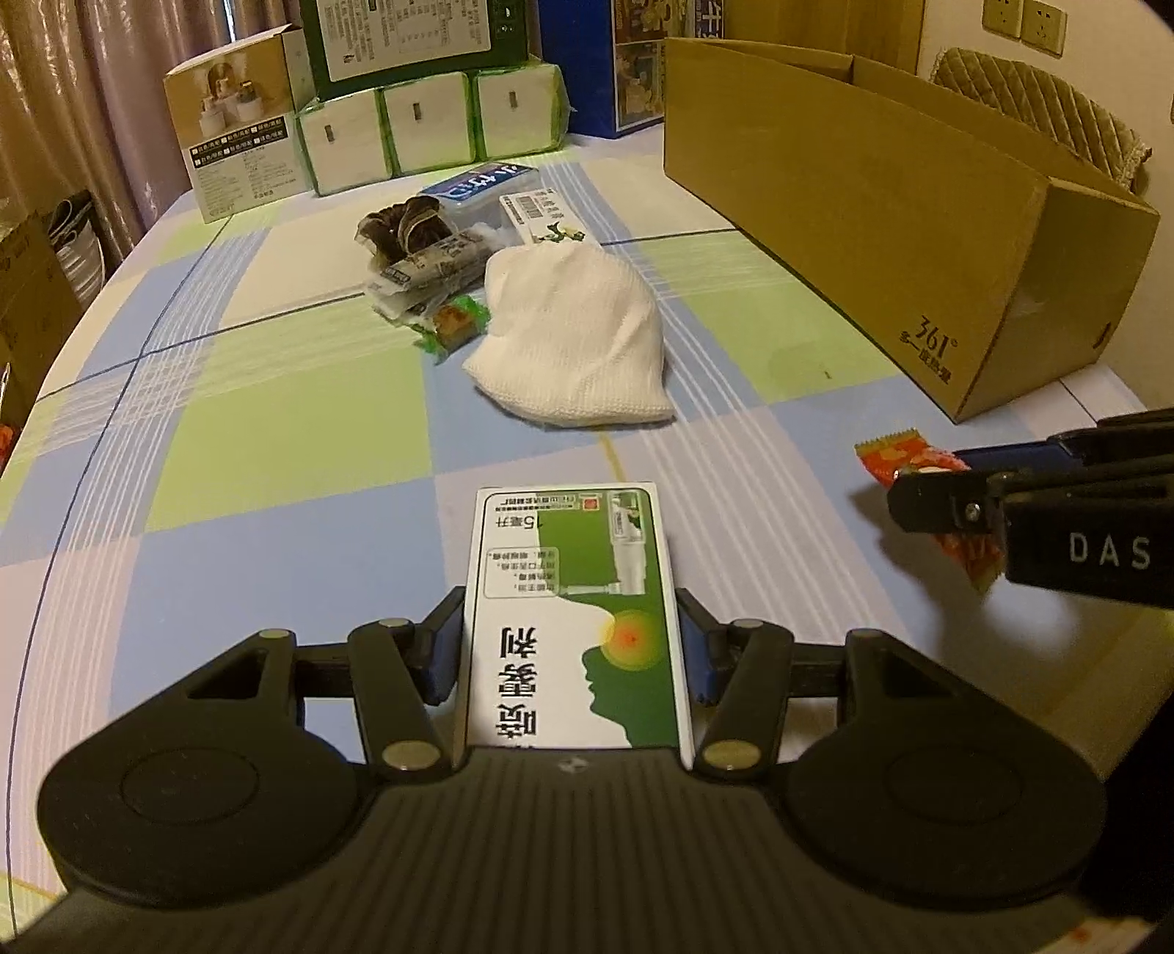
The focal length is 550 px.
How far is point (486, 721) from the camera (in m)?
0.12
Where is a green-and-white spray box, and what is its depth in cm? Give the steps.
Location: (577, 618)
Opposite edges: (464, 614), (679, 623)
Span in pixels = sqrt((679 - 464)^2 + (623 - 614)^2) = 215 px
Real span: about 5.4 cm
Depth = focal length * real span / span in pixels = 550 * 5.4 / 215 = 13.8 cm
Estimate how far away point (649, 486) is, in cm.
16.3
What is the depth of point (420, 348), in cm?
27.8
